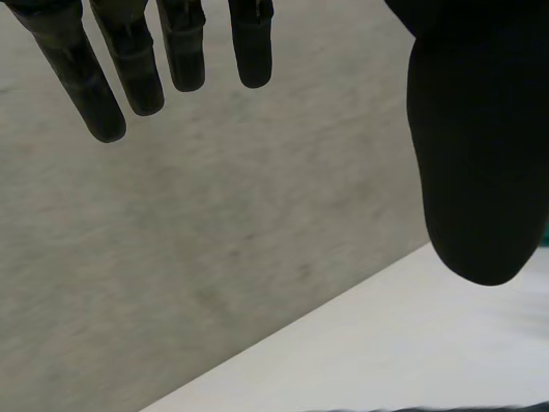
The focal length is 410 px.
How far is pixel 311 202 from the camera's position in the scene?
754mm

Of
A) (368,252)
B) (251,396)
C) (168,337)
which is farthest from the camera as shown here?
(368,252)

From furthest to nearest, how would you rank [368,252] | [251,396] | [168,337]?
[368,252] → [168,337] → [251,396]

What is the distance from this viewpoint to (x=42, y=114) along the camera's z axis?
558 mm

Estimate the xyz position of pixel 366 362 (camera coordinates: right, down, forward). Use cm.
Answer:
(10.9, 18.7, 48.6)

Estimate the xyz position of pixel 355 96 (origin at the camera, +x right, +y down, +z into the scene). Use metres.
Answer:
(0.164, -0.221, 0.830)

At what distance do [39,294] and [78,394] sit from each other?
0.488 feet

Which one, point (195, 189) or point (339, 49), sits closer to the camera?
point (195, 189)

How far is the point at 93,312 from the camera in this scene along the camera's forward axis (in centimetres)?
56.4

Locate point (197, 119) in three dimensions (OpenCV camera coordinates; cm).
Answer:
(-12.7, -14.2, 66.6)

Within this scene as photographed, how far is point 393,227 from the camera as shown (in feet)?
2.765

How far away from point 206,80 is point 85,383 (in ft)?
1.639

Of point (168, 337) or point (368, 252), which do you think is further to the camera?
point (368, 252)

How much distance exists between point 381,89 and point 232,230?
452 mm

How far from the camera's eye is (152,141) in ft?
2.060

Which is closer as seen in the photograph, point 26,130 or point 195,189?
point 26,130

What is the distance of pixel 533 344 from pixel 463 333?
7.5 cm

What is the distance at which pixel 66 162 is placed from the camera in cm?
56.7

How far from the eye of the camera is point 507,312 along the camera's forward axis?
484 millimetres

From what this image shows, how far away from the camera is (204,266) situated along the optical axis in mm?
647

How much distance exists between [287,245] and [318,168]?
6.33 inches

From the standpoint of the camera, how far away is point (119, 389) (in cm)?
57.0

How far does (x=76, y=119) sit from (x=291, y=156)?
0.361 meters
